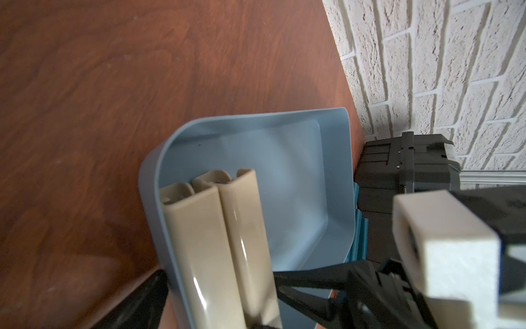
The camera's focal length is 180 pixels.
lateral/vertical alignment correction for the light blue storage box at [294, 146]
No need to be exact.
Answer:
right 42 millimetres; up 8 millimetres
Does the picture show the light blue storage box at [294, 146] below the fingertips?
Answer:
no
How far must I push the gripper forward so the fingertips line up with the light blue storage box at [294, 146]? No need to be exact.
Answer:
146 millimetres
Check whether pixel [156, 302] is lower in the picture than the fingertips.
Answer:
yes
